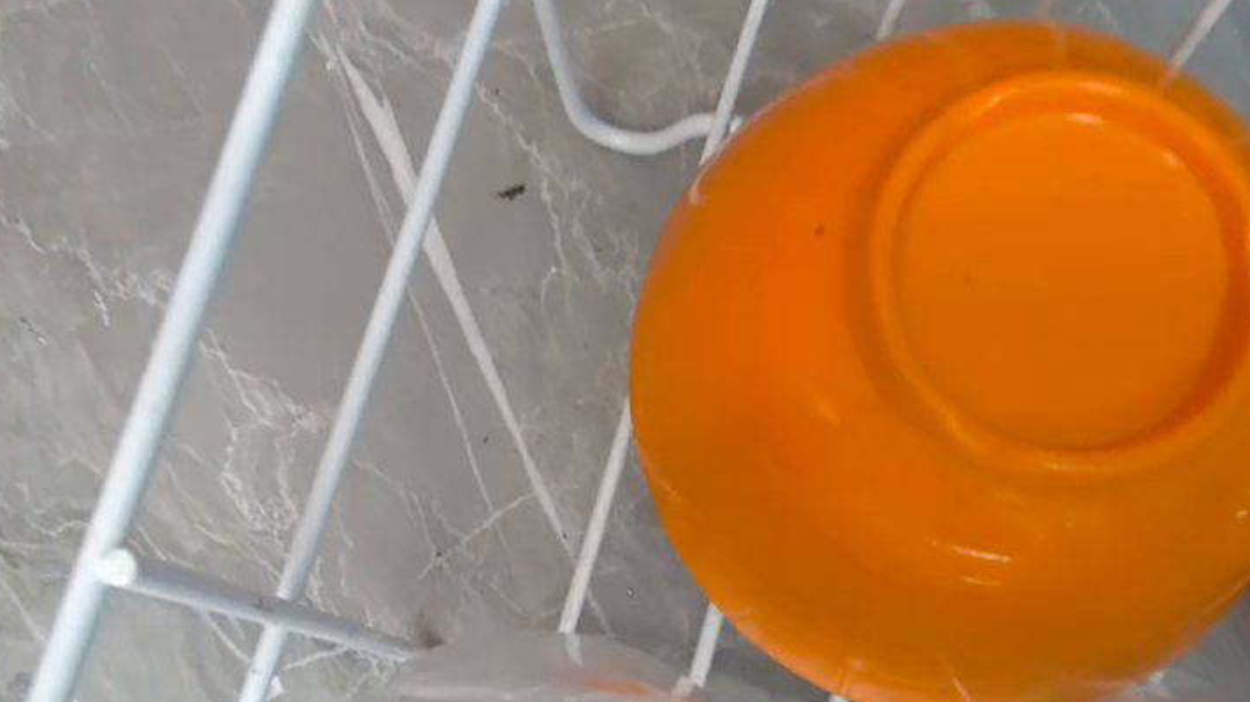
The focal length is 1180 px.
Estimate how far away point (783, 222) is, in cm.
17.9
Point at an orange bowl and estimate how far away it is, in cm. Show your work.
Location: (982, 379)
Opposite edges: (718, 157), (1249, 582)
Apparent size = √((1249 - 718)² + (582 - 157)²) = 680 px
Physical size ≈ 10.2 cm
Depth = focal length × physical size / apparent size = 1180 × 10.2 / 680 = 17.7 cm
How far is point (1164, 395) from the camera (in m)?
0.16
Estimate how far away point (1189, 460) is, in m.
0.16
